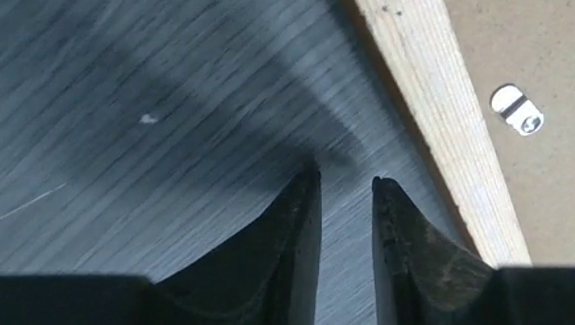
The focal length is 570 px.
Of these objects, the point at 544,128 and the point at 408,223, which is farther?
the point at 544,128

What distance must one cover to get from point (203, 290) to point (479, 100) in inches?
3.37

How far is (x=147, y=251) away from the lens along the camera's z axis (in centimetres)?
14.9

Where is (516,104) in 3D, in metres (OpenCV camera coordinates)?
(0.058, -0.015, 0.139)

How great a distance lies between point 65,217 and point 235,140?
4.1 cm

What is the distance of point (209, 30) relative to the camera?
11.1cm

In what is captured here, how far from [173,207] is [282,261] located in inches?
2.29

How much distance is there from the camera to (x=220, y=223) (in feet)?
0.49

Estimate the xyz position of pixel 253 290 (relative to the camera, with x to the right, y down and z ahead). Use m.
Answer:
(-0.004, 0.016, 0.077)

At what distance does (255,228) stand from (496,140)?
0.07 metres

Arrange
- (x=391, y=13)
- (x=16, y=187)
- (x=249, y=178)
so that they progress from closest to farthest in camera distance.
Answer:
(x=391, y=13)
(x=16, y=187)
(x=249, y=178)

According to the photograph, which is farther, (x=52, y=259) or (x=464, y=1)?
(x=52, y=259)

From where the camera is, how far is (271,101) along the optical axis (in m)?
0.13

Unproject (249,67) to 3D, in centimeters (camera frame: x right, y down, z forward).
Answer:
(-0.8, -2.0, 12.1)

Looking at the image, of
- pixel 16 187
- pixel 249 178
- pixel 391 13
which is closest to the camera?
pixel 391 13

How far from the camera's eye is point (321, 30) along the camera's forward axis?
11.9 centimetres

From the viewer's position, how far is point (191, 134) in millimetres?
128

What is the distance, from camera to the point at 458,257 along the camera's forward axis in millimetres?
88

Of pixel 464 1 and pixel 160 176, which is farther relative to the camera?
pixel 160 176

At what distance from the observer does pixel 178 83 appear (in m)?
0.12

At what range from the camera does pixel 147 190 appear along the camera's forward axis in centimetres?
13.5

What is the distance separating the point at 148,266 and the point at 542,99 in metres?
0.11

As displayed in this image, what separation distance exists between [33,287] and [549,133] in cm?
14.5
